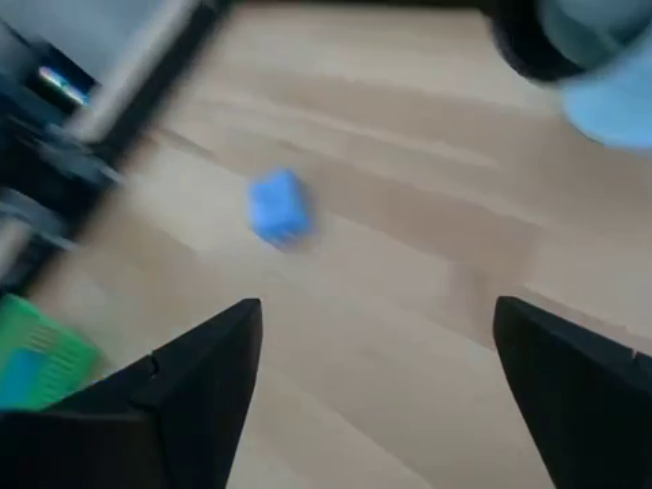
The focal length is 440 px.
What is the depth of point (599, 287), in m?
0.280
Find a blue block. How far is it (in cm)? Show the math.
Location: (279, 205)
Opposite edges: (269, 175), (286, 243)
Size in the image = sqrt((286 - 269)^2 + (243 - 175)^2) = 70 px
Physical size: about 6.4 cm
Distance = focal length * physical size / size in the image = 440 * 6.4 / 70 = 40.2 cm
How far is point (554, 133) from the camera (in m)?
0.337
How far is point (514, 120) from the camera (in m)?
0.358
